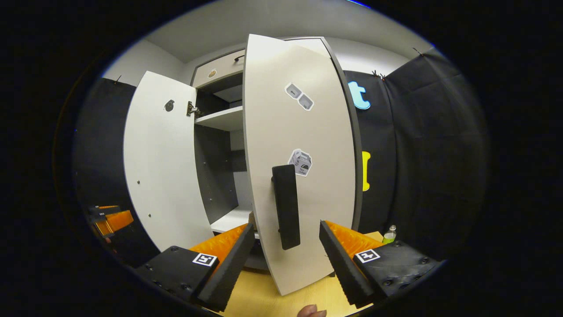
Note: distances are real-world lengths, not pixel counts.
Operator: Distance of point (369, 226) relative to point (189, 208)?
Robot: about 125.9 cm
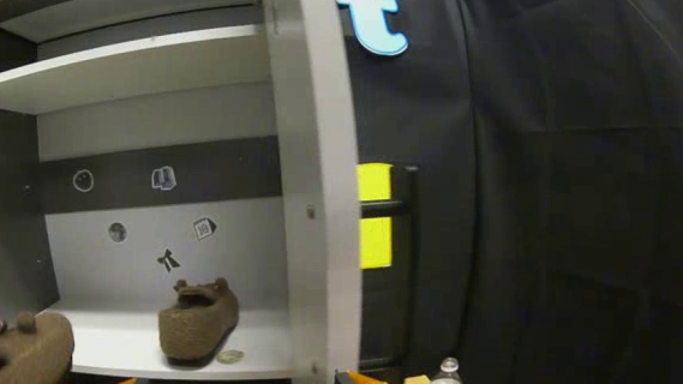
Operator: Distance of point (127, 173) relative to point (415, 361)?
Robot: about 110.3 cm
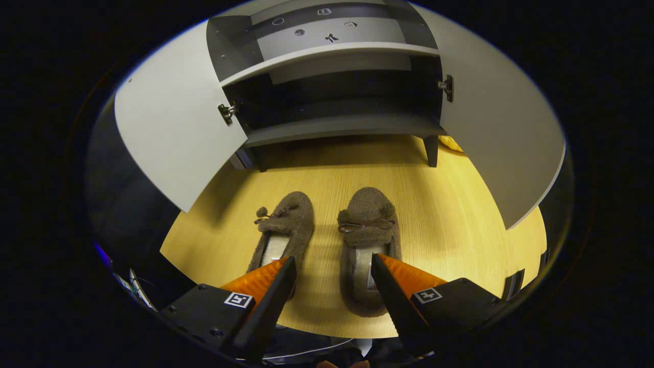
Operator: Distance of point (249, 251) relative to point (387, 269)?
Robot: about 27.8 cm
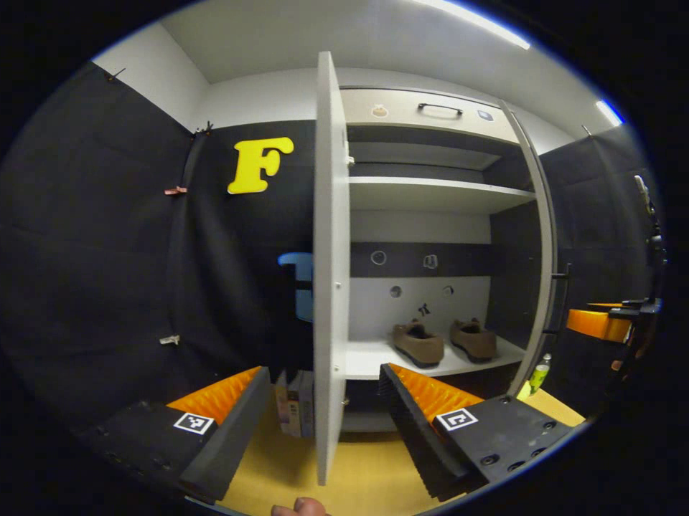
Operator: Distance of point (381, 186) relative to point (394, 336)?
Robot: about 43.6 cm
